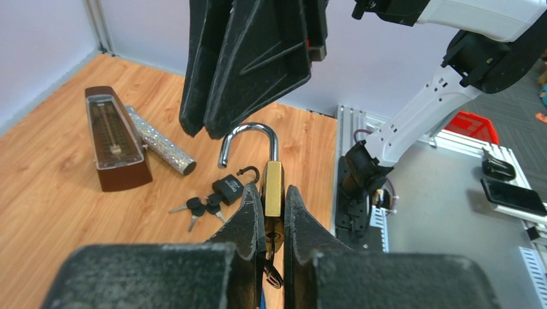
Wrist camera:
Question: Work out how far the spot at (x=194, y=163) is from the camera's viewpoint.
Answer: Roughly 59.2 centimeters.

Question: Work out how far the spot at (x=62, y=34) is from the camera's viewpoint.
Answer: Roughly 68.8 centimeters.

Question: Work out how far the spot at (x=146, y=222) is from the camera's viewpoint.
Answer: Roughly 51.8 centimeters.

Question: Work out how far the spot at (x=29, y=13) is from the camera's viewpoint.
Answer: Roughly 59.5 centimeters.

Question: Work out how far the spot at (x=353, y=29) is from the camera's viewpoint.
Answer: Roughly 68.1 centimeters.

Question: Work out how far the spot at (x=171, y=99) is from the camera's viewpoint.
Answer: Roughly 72.9 centimeters.

